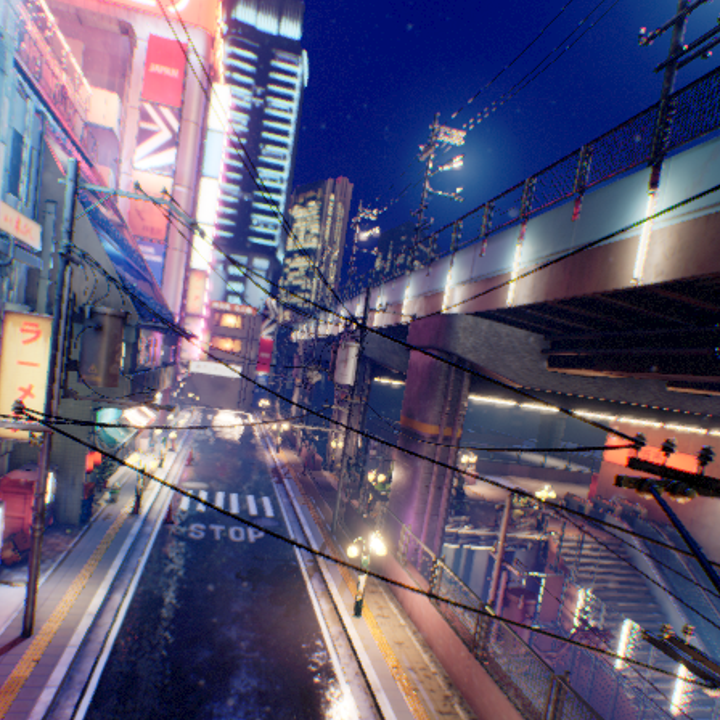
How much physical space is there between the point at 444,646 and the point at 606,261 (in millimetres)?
9830

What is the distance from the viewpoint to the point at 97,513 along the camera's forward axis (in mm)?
18357

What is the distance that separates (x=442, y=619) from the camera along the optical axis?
39.5 ft

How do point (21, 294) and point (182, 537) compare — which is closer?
point (21, 294)

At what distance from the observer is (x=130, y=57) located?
35402mm

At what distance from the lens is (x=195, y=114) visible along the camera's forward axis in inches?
1513

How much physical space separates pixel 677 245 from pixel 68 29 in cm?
4150

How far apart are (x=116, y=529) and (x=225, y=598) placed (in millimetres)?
5799

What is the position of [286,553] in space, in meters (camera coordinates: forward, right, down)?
(17.89, -2.67, 7.09)

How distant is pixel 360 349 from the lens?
20.1 metres

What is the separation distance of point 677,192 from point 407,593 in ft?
38.3

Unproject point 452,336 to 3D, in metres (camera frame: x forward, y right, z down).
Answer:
(18.91, 3.29, -0.71)

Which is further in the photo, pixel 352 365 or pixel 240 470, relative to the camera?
pixel 240 470

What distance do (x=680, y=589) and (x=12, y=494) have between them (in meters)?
28.3

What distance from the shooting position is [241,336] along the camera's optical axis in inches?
2515

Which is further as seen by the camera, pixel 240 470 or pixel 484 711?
pixel 240 470

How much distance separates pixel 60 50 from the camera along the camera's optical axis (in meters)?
34.9

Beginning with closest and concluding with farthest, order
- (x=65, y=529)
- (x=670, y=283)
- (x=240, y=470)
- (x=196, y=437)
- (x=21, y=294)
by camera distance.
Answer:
1. (x=670, y=283)
2. (x=21, y=294)
3. (x=65, y=529)
4. (x=240, y=470)
5. (x=196, y=437)

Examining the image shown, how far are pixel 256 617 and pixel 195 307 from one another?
3081 cm

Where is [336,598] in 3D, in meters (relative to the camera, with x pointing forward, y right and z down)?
(14.42, -0.70, 7.07)

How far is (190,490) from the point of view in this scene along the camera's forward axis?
24043mm

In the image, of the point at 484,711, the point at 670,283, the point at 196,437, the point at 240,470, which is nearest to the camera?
the point at 484,711

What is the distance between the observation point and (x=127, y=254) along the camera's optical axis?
2479cm
